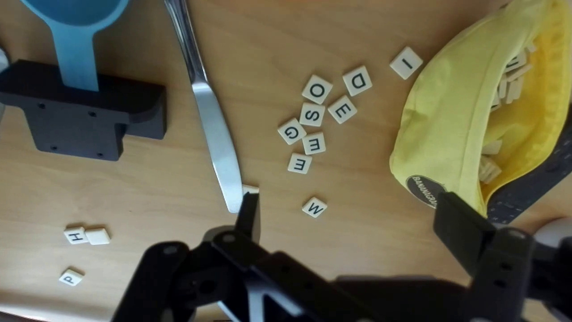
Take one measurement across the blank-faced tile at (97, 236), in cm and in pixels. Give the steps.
Real span ≈ 2.2 cm
Endpoints: (86, 238), (108, 235)
Span in the image = √((108 - 86)² + (238 - 235)²) = 22 px
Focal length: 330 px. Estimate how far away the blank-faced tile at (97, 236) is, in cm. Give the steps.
Depth = focal length × real span / span in the image = 330 × 2.2 / 22 = 33.0 cm
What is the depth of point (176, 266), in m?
0.098
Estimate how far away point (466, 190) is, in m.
0.270
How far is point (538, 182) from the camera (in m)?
0.302
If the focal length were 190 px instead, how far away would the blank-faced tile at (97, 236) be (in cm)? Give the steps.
Depth = focal length × real span / span in the image = 190 × 2.2 / 22 = 19.0 cm
